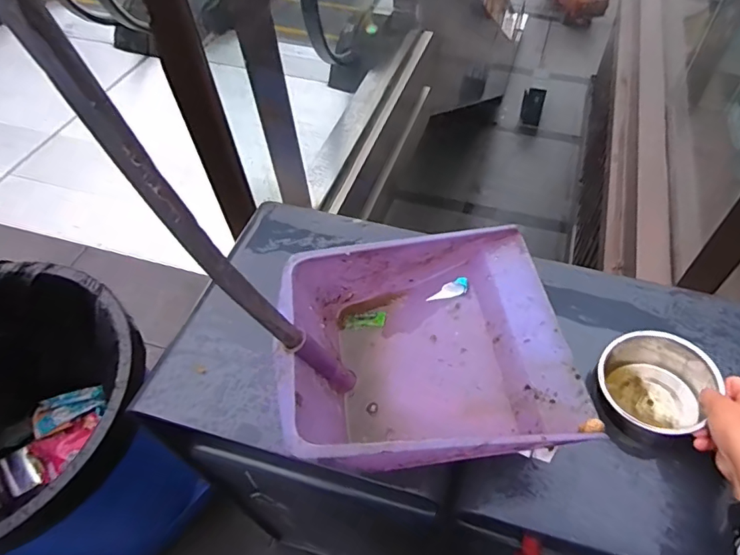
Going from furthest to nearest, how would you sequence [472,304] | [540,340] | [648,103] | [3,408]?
1. [648,103]
2. [3,408]
3. [472,304]
4. [540,340]

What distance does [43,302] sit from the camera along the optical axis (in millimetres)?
1025

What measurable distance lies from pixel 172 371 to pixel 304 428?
0.259m

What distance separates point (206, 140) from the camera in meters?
1.045

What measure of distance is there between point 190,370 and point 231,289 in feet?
0.876

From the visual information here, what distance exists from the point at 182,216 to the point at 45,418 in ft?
3.779

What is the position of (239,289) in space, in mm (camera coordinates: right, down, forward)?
(-102, 10, 400)

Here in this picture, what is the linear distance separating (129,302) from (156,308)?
87 millimetres

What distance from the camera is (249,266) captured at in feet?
2.491

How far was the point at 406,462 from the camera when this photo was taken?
18.35 inches

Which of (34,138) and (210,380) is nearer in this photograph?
(210,380)

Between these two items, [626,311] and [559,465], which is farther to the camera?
[626,311]

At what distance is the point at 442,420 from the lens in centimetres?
48.6

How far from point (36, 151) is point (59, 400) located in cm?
159.3

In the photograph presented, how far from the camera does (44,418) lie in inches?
48.30

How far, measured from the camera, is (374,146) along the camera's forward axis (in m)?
2.129

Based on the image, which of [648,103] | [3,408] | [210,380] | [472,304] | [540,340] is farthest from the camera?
[648,103]

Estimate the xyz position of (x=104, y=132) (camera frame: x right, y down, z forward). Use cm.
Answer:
(-14.5, -8.0, 28.6)

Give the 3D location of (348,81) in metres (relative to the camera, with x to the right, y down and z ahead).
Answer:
(-0.099, -0.959, 2.438)

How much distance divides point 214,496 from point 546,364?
3.627 ft

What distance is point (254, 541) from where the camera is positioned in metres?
1.298

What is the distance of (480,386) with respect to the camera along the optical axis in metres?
0.492

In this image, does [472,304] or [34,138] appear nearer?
[472,304]
